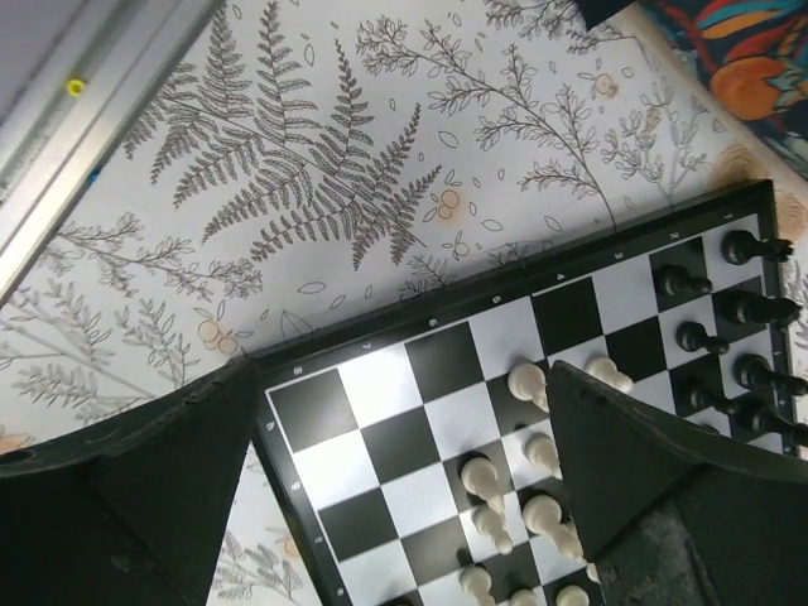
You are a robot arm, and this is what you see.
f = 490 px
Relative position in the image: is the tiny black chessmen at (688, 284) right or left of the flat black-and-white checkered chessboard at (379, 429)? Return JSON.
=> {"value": "right"}
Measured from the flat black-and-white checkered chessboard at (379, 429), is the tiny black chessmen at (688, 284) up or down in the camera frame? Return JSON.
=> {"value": "up"}
